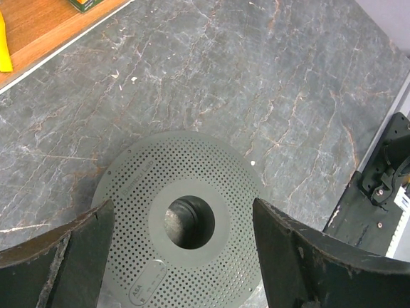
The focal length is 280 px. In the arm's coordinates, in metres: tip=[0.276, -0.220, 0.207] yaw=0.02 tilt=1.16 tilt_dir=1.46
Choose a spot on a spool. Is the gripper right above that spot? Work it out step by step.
Spool: pixel (182, 278)
Spot straight below the gripper: (145, 227)
Error right in the picture ≈ 0.039 m
Error up in the picture ≈ -0.048 m
Picture right, in the arm's axes = (cos(yaw), sin(yaw)) = (cos(0.02), sin(0.02)) = (1.000, 0.020)
Picture up, in the arm's axes = (-sin(yaw), cos(yaw)) = (-0.020, 1.000)
Move = error right · picture right + error up · picture up = 0.039 · (1.000, 0.020) + (-0.048) · (-0.020, 1.000) = (0.040, -0.047) m
New position = tip + move = (0.276, -0.220) + (0.040, -0.047) = (0.316, -0.267) m
Distance to move = √(0.040² + (-0.047)²) = 0.062 m
Lined up (within 0.02 m)? 0.062 ≥ 0.02, so no
